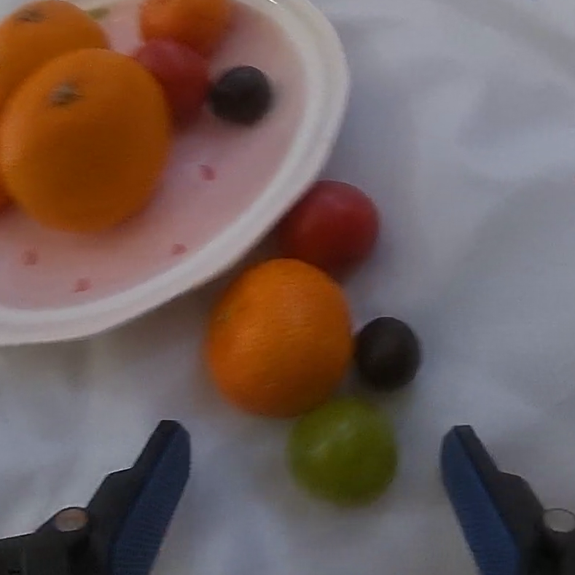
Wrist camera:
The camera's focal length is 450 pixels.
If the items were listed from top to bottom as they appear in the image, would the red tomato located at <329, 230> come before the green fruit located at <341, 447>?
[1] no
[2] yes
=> 2
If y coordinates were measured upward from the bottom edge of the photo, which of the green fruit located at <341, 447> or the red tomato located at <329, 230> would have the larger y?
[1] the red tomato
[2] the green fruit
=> 1
